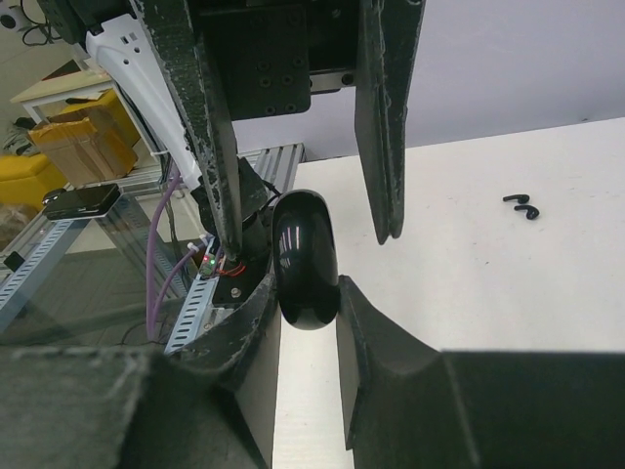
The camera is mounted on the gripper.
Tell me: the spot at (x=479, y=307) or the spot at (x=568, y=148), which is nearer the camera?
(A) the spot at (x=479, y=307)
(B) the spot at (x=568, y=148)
A
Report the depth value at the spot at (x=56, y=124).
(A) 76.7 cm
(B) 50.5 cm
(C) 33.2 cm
A
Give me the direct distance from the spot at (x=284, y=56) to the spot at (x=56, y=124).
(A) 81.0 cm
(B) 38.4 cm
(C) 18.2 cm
A
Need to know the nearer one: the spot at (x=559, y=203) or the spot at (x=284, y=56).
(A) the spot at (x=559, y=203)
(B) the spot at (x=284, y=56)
B
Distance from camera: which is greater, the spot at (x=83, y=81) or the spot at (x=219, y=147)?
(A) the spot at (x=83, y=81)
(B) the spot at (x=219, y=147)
A
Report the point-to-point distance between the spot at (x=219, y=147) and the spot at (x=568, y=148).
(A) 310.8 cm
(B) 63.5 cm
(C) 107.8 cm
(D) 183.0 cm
B
